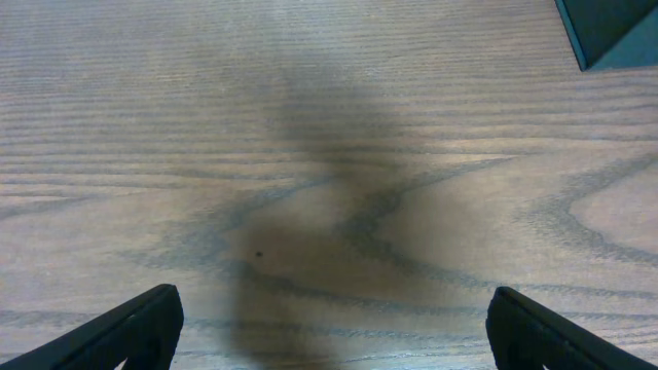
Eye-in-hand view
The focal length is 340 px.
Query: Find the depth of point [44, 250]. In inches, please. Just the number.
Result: 7.4
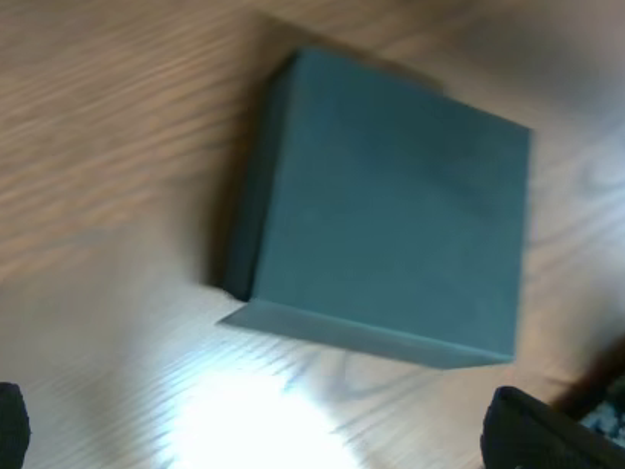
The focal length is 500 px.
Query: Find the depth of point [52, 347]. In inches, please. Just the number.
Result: 14.1
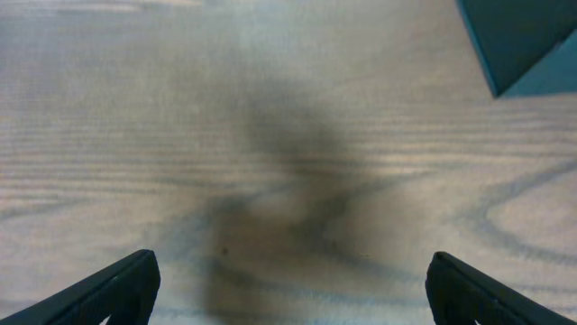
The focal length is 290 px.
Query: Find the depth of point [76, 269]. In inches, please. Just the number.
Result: 7.4
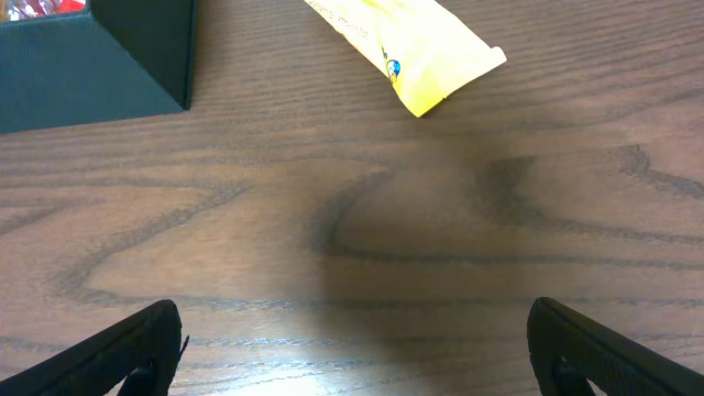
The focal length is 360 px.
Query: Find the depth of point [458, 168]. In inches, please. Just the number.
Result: 7.7
